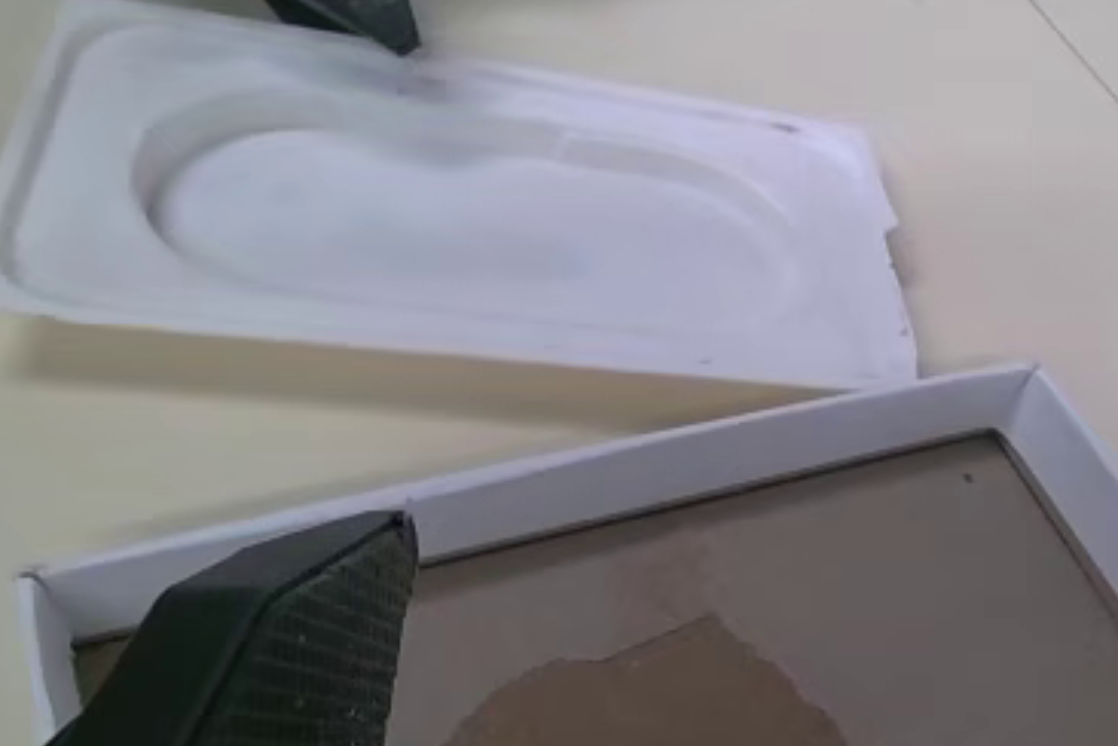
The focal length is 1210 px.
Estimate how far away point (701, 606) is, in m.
0.211
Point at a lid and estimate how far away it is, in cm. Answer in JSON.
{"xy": [206, 172], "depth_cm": 23.6}
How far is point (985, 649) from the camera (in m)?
0.221
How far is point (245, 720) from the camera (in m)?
0.068
